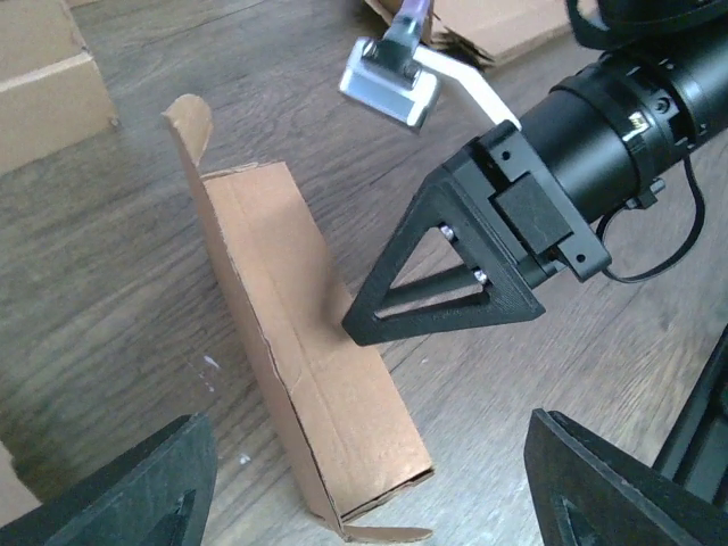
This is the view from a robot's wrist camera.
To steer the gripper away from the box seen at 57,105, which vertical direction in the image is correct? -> down
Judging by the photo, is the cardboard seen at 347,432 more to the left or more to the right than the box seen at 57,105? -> right
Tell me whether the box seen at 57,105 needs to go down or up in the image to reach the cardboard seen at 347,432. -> down
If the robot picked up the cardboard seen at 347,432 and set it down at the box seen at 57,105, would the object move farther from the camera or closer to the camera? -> farther
